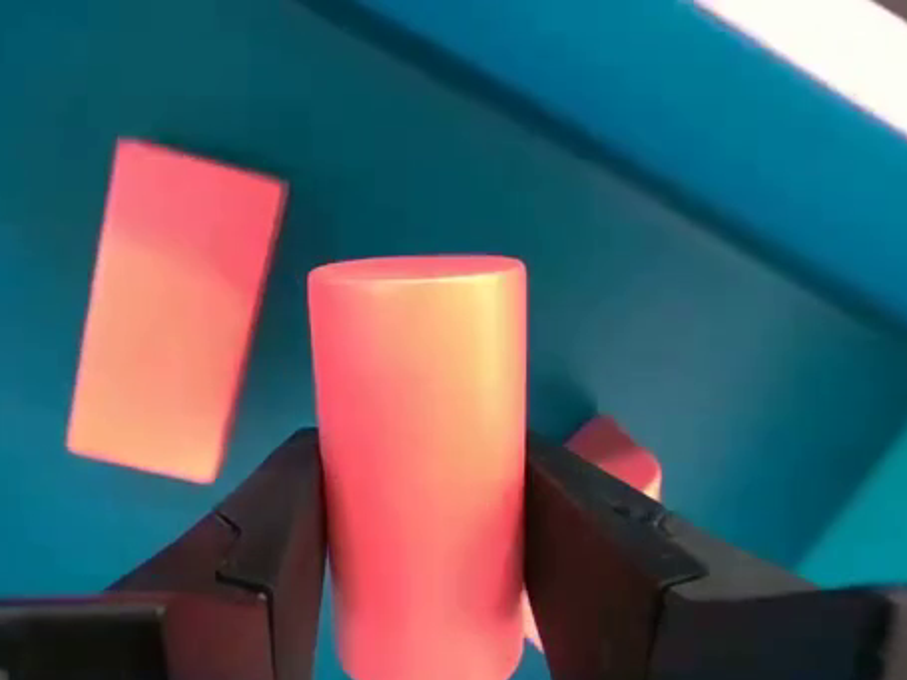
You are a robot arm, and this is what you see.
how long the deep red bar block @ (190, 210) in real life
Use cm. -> 6.5 cm
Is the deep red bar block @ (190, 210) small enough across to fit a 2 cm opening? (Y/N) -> N
